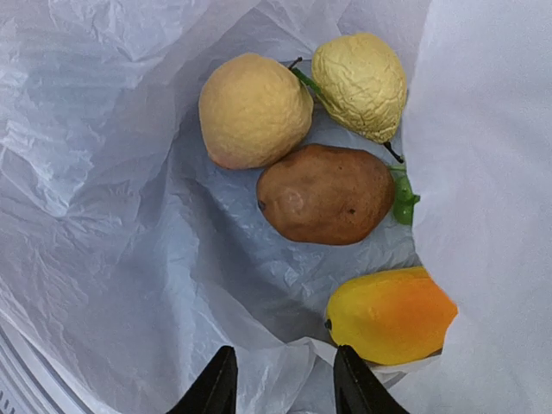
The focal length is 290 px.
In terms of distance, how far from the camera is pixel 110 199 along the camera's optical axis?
0.648ft

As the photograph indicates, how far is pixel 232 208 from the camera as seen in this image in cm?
20.8

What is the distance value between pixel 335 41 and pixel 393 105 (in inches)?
2.39

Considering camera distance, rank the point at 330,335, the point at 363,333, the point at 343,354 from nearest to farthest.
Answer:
the point at 343,354, the point at 363,333, the point at 330,335

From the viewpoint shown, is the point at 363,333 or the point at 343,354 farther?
the point at 363,333

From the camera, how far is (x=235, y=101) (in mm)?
157

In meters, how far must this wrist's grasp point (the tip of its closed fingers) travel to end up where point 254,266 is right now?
0.11

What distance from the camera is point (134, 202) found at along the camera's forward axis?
0.20 m

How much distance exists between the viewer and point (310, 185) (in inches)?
6.50

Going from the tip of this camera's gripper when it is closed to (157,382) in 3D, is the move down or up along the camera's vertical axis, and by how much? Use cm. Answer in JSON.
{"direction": "down", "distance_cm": 7.1}

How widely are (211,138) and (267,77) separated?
1.96 inches

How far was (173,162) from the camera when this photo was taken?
21.4cm

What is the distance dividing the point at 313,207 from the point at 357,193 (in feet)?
0.09

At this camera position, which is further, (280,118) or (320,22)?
(320,22)

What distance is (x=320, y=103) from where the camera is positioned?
0.23m

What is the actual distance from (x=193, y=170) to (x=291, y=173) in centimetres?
8.5

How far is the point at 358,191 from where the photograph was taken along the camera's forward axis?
0.541 feet

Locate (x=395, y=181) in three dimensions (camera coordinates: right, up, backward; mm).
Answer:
(84, 17, -202)

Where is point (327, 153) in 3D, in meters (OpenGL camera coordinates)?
(0.029, 0.032, -0.175)

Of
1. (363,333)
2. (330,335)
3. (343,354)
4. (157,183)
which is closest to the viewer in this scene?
(343,354)

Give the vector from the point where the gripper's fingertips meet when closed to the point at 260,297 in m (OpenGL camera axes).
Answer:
(-0.015, -0.007, -0.097)

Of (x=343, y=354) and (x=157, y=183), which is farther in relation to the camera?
(x=157, y=183)

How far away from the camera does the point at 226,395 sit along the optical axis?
80 mm

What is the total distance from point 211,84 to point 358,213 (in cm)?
11.6

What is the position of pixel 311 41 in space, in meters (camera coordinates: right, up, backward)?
(0.028, 0.144, -0.230)

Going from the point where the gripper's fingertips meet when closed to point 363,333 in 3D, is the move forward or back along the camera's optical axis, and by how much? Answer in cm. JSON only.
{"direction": "forward", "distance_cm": 6.3}

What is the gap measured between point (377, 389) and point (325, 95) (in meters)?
0.18
